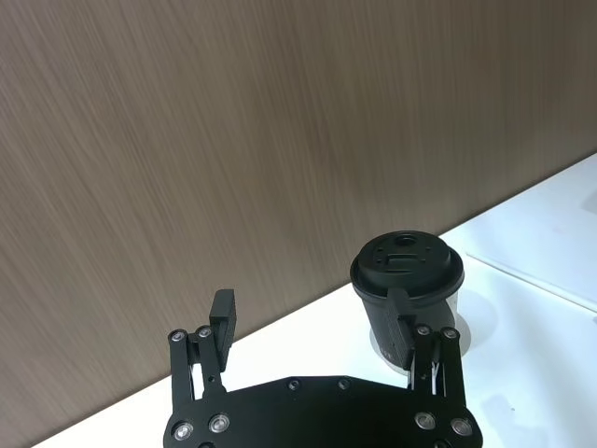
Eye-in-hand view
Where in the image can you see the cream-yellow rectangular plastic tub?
I can't find the cream-yellow rectangular plastic tub in this picture.
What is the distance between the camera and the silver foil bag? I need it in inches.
This image doesn't seem to have a silver foil bag in it.
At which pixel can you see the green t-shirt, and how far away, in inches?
The camera can't see the green t-shirt from here.
Find the cup. Give the pixel, then the depth in inches.
(408, 273), 11 inches
